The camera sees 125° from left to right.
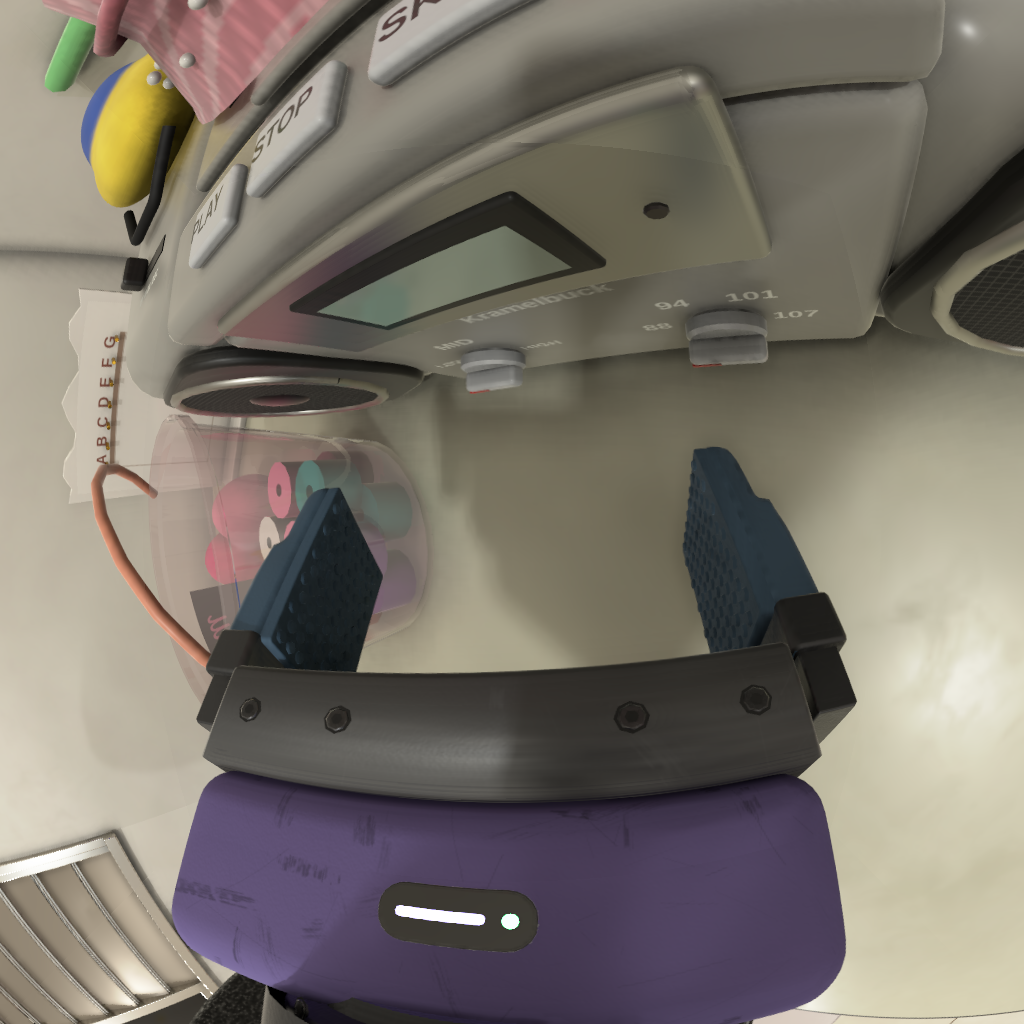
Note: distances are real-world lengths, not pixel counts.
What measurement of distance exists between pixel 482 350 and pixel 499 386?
0.048ft

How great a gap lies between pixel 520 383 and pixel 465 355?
2.2 centimetres

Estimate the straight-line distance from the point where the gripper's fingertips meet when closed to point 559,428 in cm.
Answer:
8.5

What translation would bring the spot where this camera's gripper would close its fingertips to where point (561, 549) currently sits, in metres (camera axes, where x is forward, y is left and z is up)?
(0.079, -0.020, -0.015)

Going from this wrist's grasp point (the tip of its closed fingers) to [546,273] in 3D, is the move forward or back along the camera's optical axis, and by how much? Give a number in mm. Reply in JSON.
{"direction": "back", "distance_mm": 52}

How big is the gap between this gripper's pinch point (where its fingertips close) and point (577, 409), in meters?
0.086

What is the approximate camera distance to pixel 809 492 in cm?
14.5

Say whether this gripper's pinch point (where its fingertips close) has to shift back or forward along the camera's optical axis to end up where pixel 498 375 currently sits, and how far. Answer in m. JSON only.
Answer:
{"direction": "forward", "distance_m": 0.030}

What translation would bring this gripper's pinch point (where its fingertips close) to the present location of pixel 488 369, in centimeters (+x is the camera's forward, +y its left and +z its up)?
(3.3, 1.0, 5.4)

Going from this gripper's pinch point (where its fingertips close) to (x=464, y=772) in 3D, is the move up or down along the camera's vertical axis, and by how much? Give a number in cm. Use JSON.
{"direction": "down", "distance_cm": 3.2}

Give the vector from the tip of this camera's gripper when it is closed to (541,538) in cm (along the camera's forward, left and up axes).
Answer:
(8.4, -1.2, -1.0)

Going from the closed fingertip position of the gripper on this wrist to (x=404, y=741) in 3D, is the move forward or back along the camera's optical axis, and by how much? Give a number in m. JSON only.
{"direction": "back", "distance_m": 0.072}

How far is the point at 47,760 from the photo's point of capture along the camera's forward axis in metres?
0.296

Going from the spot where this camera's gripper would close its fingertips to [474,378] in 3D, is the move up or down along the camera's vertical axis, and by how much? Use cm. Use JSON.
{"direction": "up", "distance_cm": 5.1}

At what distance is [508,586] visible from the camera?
0.230 m

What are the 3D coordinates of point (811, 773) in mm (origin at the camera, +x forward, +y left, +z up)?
(146, -124, -108)

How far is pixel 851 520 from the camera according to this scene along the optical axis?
0.136 metres

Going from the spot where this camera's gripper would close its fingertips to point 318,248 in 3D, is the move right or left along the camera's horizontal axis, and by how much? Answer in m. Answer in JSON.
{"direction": "left", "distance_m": 0.036}

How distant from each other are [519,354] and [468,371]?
0.021 meters

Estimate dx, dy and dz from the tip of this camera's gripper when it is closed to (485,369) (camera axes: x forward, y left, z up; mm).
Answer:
(34, 12, 54)
